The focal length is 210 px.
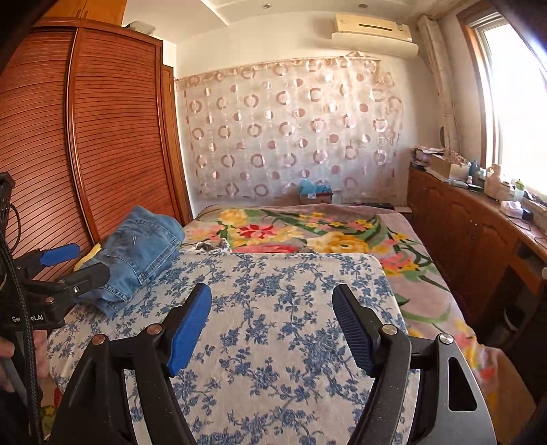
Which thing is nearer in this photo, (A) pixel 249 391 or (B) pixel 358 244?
(A) pixel 249 391

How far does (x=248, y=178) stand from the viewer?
2183mm

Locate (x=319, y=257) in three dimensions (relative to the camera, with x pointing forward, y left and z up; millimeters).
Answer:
(538, -122, -58)

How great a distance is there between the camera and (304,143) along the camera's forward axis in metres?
1.906

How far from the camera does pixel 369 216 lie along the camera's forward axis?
132.0 cm

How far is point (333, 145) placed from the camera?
184.9cm

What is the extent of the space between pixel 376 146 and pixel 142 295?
2.088 metres

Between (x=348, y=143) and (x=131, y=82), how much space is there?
1.837m

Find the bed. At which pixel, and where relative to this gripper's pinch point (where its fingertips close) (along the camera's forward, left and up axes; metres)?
(427,260), offset (0.713, -0.772, -0.091)

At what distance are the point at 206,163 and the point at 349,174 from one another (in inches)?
60.15

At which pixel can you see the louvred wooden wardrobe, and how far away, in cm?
(113, 137), 74.8 cm

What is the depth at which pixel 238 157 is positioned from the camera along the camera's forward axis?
2.099m

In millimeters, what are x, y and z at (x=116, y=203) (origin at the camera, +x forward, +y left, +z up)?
(829, 763, 153)

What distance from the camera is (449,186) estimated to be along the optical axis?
43.26 inches

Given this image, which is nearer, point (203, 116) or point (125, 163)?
point (125, 163)

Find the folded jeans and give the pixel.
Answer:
[140, 253]

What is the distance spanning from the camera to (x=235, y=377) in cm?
26.8

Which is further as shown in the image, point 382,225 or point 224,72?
point 224,72

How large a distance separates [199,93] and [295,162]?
1.303 meters

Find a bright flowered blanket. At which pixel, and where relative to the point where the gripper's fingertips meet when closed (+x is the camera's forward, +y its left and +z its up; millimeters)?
(308,236), offset (1057, -201, 27)

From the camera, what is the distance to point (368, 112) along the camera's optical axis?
1593 millimetres
